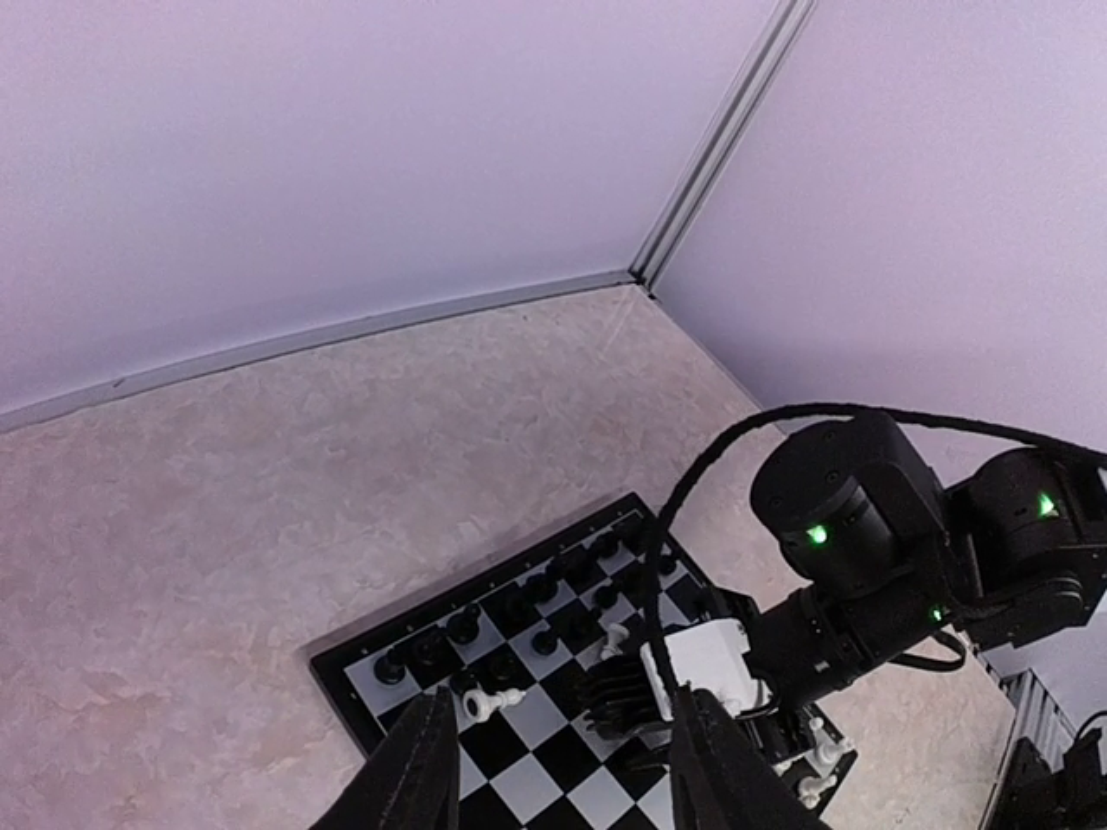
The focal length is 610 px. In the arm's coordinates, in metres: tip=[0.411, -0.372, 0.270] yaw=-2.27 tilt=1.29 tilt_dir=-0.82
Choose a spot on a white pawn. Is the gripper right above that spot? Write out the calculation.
White pawn: pixel (481, 704)
Where the gripper would land: below the image
Offset right in the image ≈ 0.044 m
Offset up in the image ≈ 0.081 m
Image right, in the arm's axes = (cos(yaw), sin(yaw)) = (cos(-2.27), sin(-2.27)) = (-0.644, -0.765)
Image up, in the arm's axes = (-sin(yaw), cos(yaw)) = (0.765, -0.644)
Move = offset right × image right + offset up × image up = 0.044 × (-0.644, -0.765) + 0.081 × (0.765, -0.644) = (0.034, -0.086) m
Target = tip + move = (0.411, -0.372) + (0.034, -0.086) = (0.445, -0.458) m
Distance to move = √(0.034² + (-0.086)²) = 0.092 m
Lined up (within 0.02 m)? 0.092 ≥ 0.02, so no
